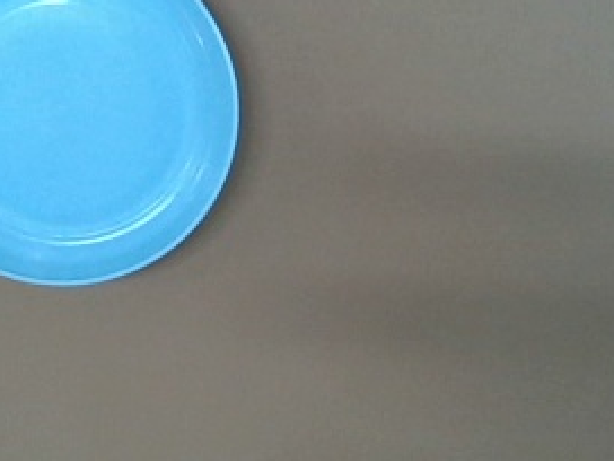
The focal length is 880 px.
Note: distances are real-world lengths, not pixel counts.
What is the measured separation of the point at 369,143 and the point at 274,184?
0.059m

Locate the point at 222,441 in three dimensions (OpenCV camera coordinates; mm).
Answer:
(-54, 131, 551)

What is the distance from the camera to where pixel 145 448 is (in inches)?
21.57

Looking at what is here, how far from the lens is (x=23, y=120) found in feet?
1.560

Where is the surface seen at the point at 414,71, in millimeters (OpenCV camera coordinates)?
(59, -90, 495)

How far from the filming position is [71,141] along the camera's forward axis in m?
0.482

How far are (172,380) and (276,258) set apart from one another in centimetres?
10.0

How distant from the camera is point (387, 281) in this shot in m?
0.530

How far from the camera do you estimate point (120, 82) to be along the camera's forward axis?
475mm

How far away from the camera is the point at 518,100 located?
0.506m

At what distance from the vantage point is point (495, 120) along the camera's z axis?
50.8 cm

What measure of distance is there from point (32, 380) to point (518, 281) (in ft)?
0.982

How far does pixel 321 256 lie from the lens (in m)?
0.522

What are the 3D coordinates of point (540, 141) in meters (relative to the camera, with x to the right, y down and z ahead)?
(0.132, -0.052, 0.515)

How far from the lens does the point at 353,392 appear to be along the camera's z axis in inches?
21.63

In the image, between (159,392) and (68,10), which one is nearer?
(68,10)

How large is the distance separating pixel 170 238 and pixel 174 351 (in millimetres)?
78

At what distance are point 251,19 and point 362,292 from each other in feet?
0.570

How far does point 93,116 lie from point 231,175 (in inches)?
3.36
